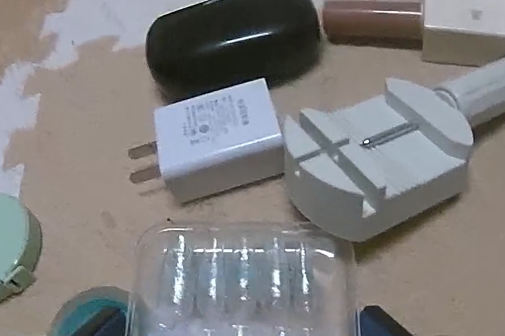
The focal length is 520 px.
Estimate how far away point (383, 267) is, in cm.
17.1
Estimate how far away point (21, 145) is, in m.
0.245
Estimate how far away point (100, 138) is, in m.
0.233
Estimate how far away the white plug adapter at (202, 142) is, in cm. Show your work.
Real size: about 3.8 cm
Edge pixels: (189, 98), (217, 192)
Size in pixels = sqrt((217 - 189)^2 + (192 - 98)^2) = 98 px
Depth = focal length * real size / size in pixels = 520 * 3.8 / 98 = 20.2 cm
